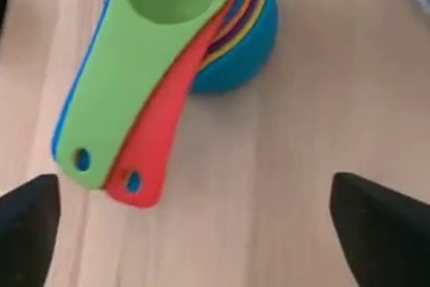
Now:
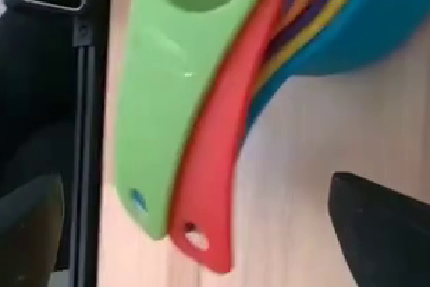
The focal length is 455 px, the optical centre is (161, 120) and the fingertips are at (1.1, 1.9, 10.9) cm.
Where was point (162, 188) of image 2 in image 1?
[115, 144]
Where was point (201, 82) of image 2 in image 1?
[163, 66]
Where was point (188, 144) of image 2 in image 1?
[142, 110]
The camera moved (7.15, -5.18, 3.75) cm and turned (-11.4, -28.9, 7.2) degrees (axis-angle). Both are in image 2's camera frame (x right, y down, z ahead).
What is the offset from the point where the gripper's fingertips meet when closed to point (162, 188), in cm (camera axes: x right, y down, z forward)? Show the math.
Same point in image 1: (115, 144)
Lens distortion: small
Corrected for the turn = (115, 144) rotated by (11.4, 28.9, -7.2) degrees = (354, 40)
Shift in x = 354 - 162 = 192 px
Pixels from centre = 354 - 161 = 193 px
Depth = (focal length * move right - pixels from centre * move ahead) / shift = (455 * 7.15 - 193 * 3.75) / 192 = (3253.25 - 723.75) / 192 = 2529.5 / 192 = 13.2 cm
Right of the camera = (x - centre x) * depth / focal length = (162 - 161) * 13.2 / 455 = 0.0 cm
Down from the camera = (y - centre y) * depth / focal length = (188 - 120) * 13.2 / 455 = 2.0 cm
From the fingertips = (right, down, depth) - fingertips = (0.0, 2.0, 13.2) - (1.1, 1.9, 10.9) = (-1.1, 0.1, 2.3) cm
Between the fingers? no
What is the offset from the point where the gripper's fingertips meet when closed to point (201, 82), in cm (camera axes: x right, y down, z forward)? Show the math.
Same point in image 1: (163, 66)
Lens distortion: small
Corrected for the turn = (163, 66) rotated by (11.4, 28.9, -7.2) degrees = (406, -63)
Shift in x = 406 - 201 = 205 px
Pixels from centre = 406 - 161 = 245 px
Depth = (focal length * move right - pixels from centre * move ahead) / shift = (455 * 7.15 - 245 * 3.75) / 205 = (3253.25 - 918.75) / 205 = 2334.5 / 205 = 11.4 cm
Right of the camera = (x - centre x) * depth / focal length = (201 - 161) * 11.4 / 455 = 1.0 cm
Down from the camera = (y - centre y) * depth / focal length = (82 - 120) * 11.4 / 455 = -1.0 cm
From the fingertips = (right, down, depth) - fingertips = (1.0, -1.0, 11.4) - (1.1, 1.9, 10.9) = (-0.1, -2.9, 0.5) cm
Between the fingers? no
